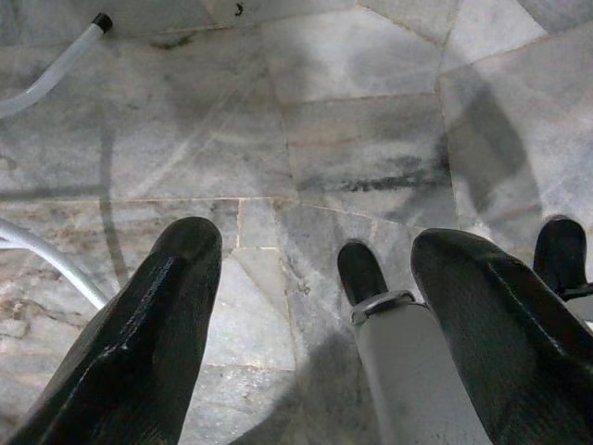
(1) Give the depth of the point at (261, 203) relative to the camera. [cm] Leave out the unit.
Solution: 65.5
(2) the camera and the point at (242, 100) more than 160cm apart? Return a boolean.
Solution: False
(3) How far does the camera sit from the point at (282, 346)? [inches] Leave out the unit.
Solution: 26.0
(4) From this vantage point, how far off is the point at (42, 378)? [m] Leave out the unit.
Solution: 0.733
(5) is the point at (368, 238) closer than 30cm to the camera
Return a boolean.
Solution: False
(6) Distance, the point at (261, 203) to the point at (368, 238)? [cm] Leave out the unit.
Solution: 19.3
